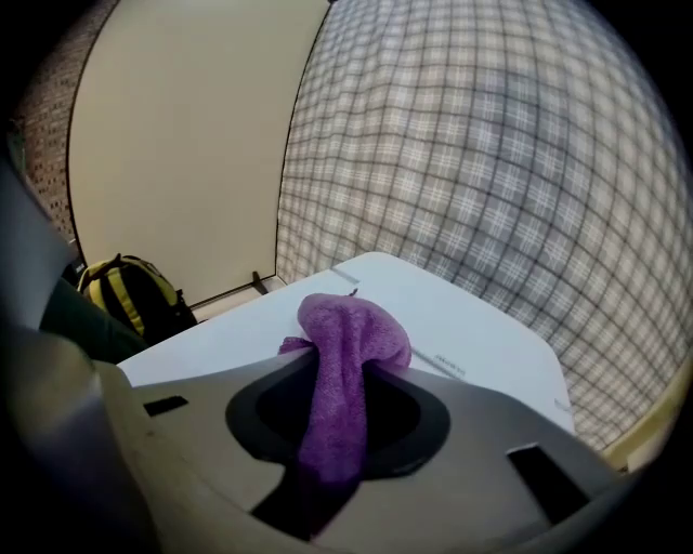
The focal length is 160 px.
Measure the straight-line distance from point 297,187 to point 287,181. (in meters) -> 0.101 meters
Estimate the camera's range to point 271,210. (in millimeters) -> 766 millimeters
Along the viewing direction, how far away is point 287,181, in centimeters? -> 70.1 centimeters
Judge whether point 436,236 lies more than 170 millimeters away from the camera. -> yes
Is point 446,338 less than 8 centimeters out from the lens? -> no
